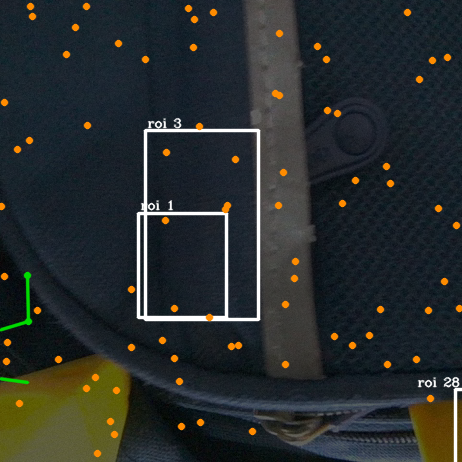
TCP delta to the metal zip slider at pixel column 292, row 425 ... Right by 0.6 cm, down by 0.3 cm and back by 1.2 cm.
